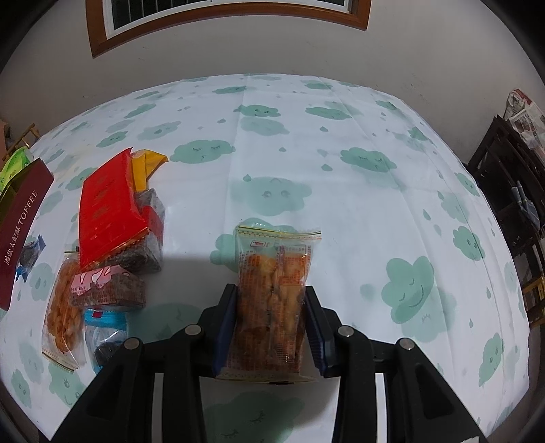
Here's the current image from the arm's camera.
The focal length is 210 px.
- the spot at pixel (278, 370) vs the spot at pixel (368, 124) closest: the spot at pixel (278, 370)
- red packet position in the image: (105, 217)
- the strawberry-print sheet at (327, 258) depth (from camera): not in this picture
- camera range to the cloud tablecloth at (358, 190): 7in
